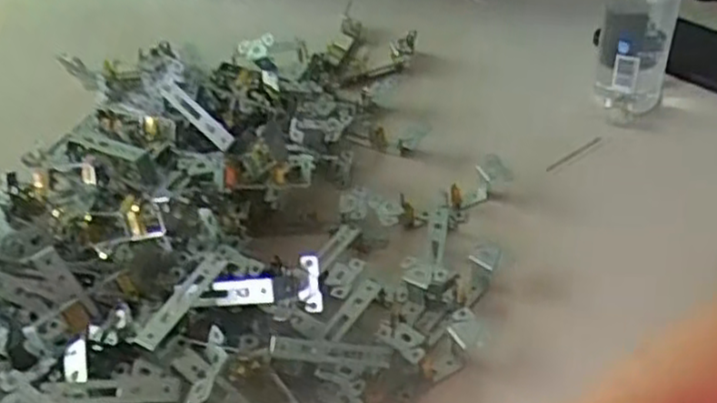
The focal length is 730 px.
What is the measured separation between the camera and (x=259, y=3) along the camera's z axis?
79.6 cm

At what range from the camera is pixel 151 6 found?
0.84 metres

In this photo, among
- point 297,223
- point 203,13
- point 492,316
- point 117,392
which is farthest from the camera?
point 203,13

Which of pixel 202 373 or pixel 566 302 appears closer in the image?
pixel 202 373

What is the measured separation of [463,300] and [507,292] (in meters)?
0.03

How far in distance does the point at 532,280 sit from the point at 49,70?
592mm

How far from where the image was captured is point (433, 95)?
71.2 centimetres

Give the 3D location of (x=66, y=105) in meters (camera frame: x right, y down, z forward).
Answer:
(-0.307, -0.100, 0.796)

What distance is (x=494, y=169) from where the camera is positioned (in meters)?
0.54

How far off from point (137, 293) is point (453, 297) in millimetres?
200

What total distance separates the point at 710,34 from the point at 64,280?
60.0 cm

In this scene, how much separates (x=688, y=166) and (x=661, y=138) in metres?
0.03

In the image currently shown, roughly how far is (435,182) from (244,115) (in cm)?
16.9

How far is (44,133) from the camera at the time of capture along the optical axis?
800 millimetres

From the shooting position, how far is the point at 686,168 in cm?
58.8

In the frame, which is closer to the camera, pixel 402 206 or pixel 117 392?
pixel 117 392

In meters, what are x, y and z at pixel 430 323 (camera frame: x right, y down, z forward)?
(0.047, 0.080, 0.474)

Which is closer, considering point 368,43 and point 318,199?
point 318,199

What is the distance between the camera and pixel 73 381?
0.40 m

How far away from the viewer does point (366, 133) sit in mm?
608

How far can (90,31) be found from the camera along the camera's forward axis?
33.67 inches

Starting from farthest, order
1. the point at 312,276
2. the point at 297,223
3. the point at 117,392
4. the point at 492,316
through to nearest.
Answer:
the point at 297,223, the point at 492,316, the point at 312,276, the point at 117,392

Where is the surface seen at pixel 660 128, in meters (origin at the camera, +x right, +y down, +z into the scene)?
(0.253, -0.061, 0.595)
